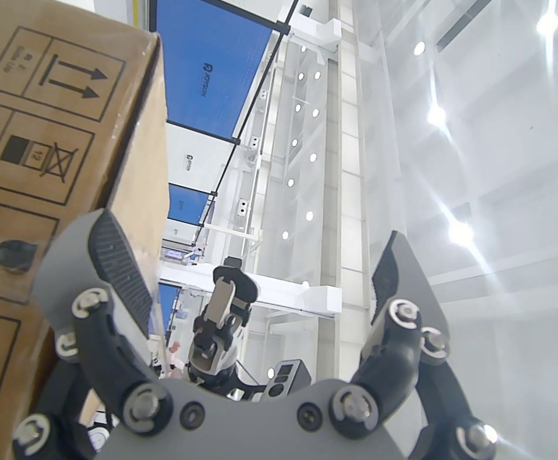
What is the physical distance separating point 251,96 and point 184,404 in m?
2.998

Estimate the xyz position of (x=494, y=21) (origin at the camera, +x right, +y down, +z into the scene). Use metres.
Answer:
(3.143, -3.030, 3.921)

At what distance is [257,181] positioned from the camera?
7.329m

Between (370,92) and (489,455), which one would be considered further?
(370,92)

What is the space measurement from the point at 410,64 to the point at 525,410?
5661 millimetres

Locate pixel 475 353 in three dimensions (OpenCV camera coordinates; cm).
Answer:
(258.5, 163.7, 383.1)

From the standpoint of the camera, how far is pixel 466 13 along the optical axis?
14.092 ft

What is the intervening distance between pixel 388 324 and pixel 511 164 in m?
4.753

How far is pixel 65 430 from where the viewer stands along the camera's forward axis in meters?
0.065

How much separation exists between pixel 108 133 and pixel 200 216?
4664 mm

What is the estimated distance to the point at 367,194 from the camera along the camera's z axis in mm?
6006

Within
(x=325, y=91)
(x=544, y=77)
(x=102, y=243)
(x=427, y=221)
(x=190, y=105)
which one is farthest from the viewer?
(x=325, y=91)

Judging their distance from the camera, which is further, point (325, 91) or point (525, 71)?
point (325, 91)

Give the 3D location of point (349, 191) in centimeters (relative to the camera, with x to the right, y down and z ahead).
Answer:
(145.1, -79.4, 593.3)

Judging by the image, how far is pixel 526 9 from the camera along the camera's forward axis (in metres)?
3.511

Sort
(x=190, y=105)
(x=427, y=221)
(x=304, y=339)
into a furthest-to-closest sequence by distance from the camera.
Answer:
(x=304, y=339), (x=427, y=221), (x=190, y=105)

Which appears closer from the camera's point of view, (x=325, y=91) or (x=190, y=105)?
(x=190, y=105)

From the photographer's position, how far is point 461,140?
4346 millimetres

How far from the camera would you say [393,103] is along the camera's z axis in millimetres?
5666

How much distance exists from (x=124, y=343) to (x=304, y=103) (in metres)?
8.092

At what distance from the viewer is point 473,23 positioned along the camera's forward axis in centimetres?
422.7

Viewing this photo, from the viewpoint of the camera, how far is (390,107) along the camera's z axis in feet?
18.528

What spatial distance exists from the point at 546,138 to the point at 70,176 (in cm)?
473.8
